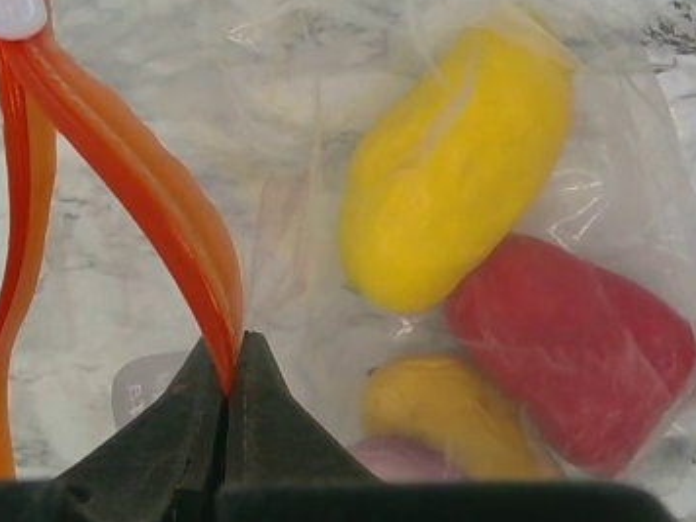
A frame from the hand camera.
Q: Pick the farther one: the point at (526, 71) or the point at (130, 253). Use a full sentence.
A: In terms of distance to the camera, between the point at (526, 71) and the point at (130, 253) the larger belongs to the point at (130, 253).
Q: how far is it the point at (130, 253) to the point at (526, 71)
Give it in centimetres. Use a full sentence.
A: The point at (130, 253) and the point at (526, 71) are 18.6 centimetres apart.
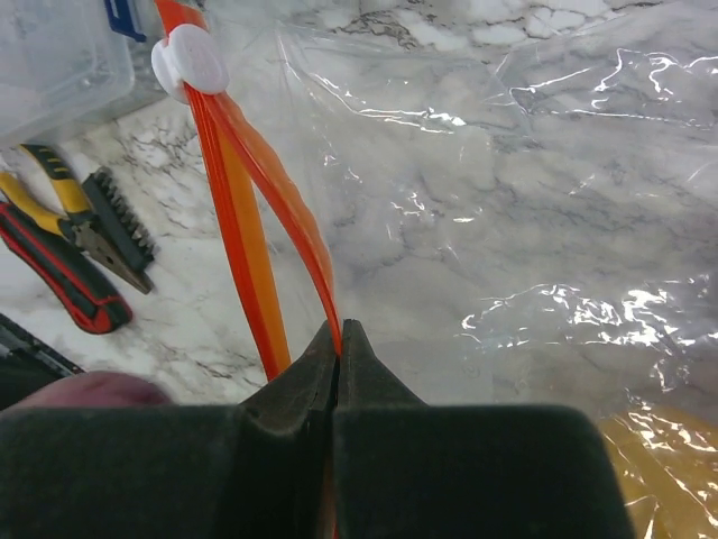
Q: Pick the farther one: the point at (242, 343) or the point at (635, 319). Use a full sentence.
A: In terms of distance to the camera, between the point at (242, 343) and the point at (635, 319) the larger belongs to the point at (242, 343).
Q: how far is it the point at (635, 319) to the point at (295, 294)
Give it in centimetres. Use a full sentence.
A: The point at (635, 319) and the point at (295, 294) are 18.3 centimetres apart.
